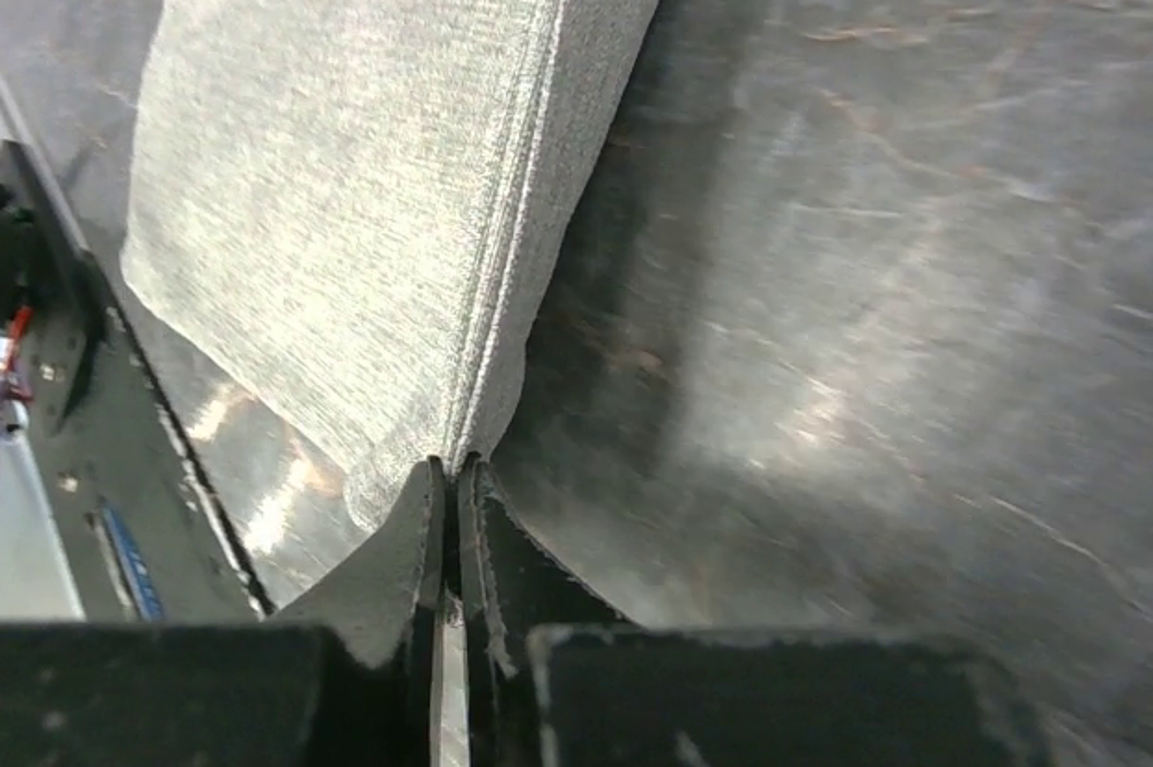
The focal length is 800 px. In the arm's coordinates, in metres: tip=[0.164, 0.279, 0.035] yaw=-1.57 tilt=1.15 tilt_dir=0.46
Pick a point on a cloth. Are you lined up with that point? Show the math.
Cloth: pixel (382, 88)
Spot straight below the gripper: (558, 474)
Offset right in the picture ≈ -0.056 m
Offset up in the picture ≈ 0.103 m
Picture right, in the arm's axes = (cos(yaw), sin(yaw)) = (cos(-1.57), sin(-1.57)) = (0.001, -1.000)
Picture up, in the arm's axes = (-sin(yaw), cos(yaw)) = (1.000, 0.001)
Move = offset right × picture right + offset up × picture up = -0.056 × (0.001, -1.000) + 0.103 × (1.000, 0.001) = (0.103, 0.056) m
New position = tip + move = (0.164, 0.279) + (0.103, 0.056) = (0.267, 0.335) m
Distance to move = √(0.103² + 0.056²) = 0.117 m
Lined up (within 0.02 m)? 0.117 ≥ 0.02, so no
